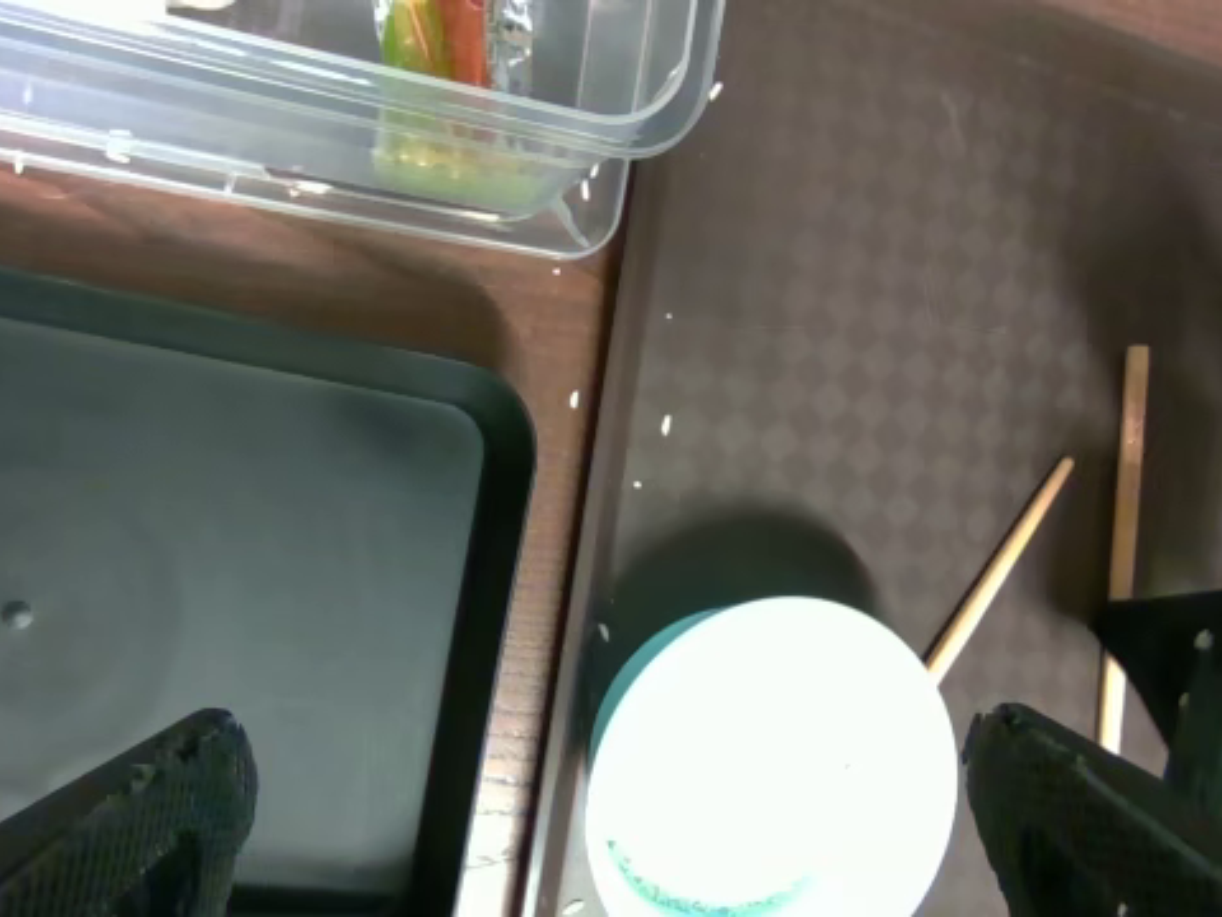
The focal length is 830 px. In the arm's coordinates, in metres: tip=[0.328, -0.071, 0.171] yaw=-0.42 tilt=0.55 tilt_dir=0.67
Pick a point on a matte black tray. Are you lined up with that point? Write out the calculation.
Matte black tray: pixel (973, 194)
Where the gripper would land: (450, 577)
Gap right in the image ≈ 0.195 m
Gap up in the image ≈ 0.143 m
Image right, in the arm's axes = (cos(yaw), sin(yaw)) = (cos(-0.42), sin(-0.42)) = (0.913, -0.408)
Image up, in the arm's axes = (-sin(yaw), cos(yaw)) = (0.408, 0.913)
Move = gap right * image right + gap up * image up = 0.195 * (0.913, -0.408) + 0.143 * (0.408, 0.913) = (0.236, 0.051) m
Goal = tip + move = (0.328, -0.071) + (0.236, 0.051) = (0.564, -0.020) m
Distance to move = sqrt(0.236^2 + 0.051^2) = 0.241 m
Lined up (within 0.02 m)? 0.241 >= 0.02, so no
